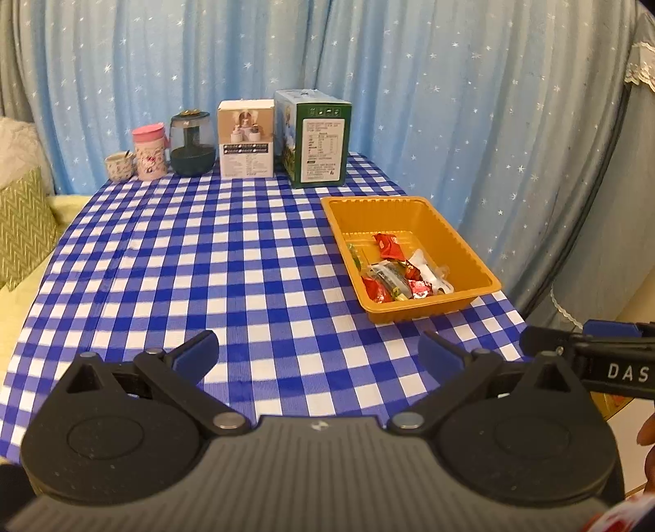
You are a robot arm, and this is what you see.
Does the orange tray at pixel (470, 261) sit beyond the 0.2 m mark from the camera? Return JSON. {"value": true}
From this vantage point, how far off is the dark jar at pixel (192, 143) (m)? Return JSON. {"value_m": 0.703}
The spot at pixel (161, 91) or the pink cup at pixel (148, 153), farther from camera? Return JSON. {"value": "spot at pixel (161, 91)"}
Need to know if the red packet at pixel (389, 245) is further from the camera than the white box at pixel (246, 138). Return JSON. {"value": false}
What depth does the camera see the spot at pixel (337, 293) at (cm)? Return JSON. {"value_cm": 44.1}
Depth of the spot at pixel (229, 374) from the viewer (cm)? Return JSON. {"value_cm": 32.1}
